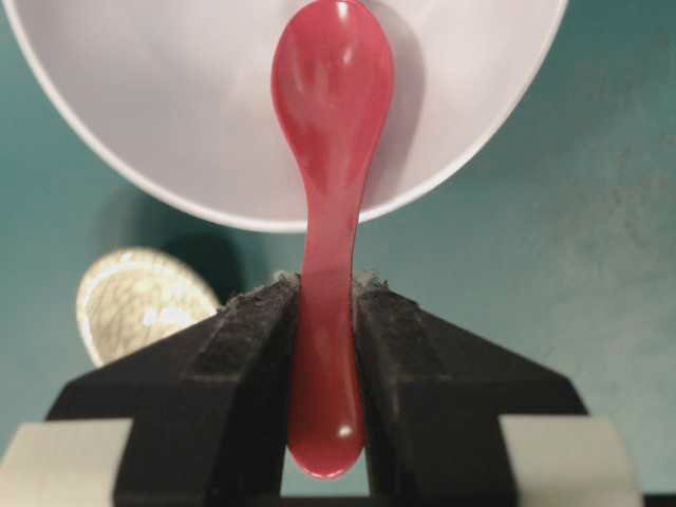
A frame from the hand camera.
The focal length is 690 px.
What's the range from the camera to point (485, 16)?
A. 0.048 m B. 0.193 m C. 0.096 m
B. 0.193 m
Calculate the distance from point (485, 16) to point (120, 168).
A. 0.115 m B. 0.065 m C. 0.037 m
A. 0.115 m
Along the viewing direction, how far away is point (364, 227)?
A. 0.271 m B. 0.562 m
A. 0.271 m
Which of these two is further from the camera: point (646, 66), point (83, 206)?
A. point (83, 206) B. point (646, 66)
A. point (83, 206)
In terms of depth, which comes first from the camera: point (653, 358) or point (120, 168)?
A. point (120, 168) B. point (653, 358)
A. point (120, 168)
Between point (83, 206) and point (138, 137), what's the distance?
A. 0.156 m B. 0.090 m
B. 0.090 m
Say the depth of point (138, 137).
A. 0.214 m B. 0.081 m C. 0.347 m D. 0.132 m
A. 0.214 m
